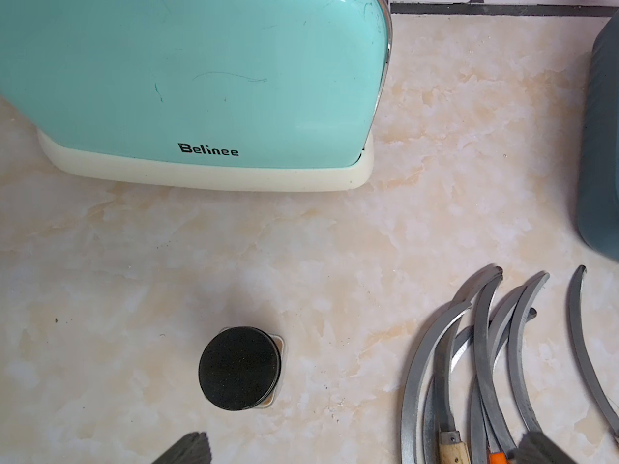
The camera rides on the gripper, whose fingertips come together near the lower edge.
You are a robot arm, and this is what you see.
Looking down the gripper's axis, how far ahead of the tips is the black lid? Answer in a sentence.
Ignoring sideways offset, the black lid is ahead of the fingertips along the approach axis by 0.075 meters.
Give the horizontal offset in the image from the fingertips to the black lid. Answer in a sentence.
The lateral move that lines the hand up with the black lid is 0.065 meters to the left.
